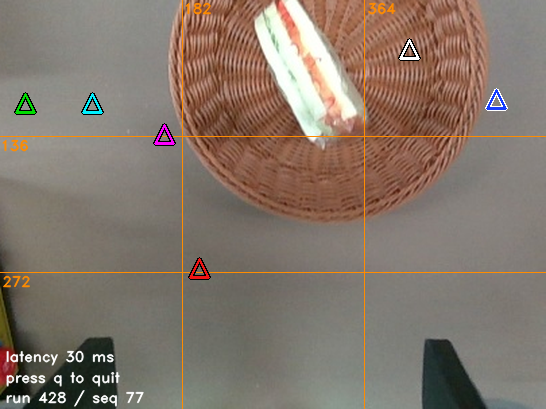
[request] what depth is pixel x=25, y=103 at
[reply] 0.571 m
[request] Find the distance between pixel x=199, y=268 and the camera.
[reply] 0.627 m
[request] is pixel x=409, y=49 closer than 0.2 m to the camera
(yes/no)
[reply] no
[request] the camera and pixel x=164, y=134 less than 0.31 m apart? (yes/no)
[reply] no
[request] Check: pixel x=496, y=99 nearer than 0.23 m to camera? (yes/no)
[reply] no
